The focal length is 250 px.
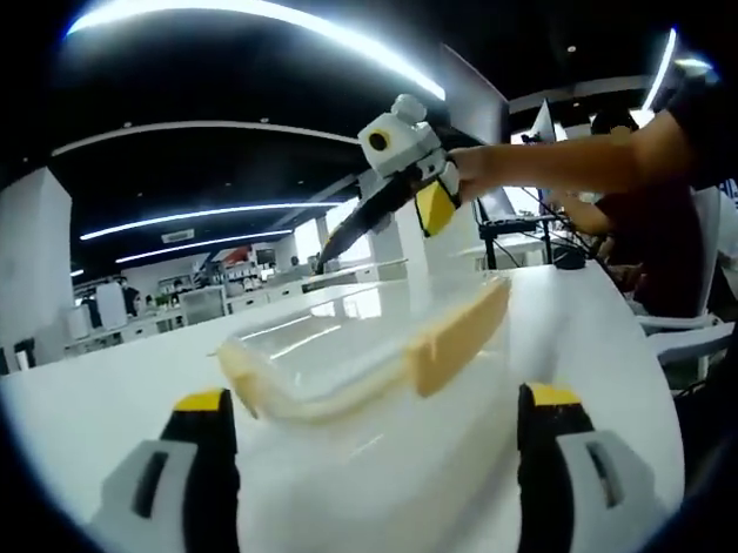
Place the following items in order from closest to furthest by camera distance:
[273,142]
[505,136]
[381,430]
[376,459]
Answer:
1. [376,459]
2. [381,430]
3. [505,136]
4. [273,142]

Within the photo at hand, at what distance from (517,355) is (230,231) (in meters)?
6.160

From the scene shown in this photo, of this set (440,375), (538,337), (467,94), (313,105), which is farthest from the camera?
(313,105)

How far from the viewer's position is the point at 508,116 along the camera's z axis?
0.897m

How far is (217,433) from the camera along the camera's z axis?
62 mm

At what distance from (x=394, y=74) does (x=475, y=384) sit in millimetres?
3052

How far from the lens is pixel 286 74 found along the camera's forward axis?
1713 mm

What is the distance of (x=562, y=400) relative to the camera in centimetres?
6.7

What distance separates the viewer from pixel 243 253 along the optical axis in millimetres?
4980

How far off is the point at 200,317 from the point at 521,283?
2231mm

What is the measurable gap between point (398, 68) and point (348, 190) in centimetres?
360.3

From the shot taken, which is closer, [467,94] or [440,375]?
[440,375]

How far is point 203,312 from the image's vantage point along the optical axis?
177.8cm

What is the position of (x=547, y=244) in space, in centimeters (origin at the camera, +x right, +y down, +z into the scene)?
(114.8, -20.4, 128.8)

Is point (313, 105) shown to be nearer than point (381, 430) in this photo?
No

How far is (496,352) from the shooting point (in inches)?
8.20

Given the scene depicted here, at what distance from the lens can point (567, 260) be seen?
0.474m

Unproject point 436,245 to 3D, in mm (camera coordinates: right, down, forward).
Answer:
(1444, -654, 5138)

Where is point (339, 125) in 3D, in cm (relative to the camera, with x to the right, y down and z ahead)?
(-41.6, -207.7, 292.5)

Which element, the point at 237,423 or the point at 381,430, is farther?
the point at 237,423

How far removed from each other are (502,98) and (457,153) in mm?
1097

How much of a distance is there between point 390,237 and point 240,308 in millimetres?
3172

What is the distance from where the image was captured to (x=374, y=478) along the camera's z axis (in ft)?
0.323
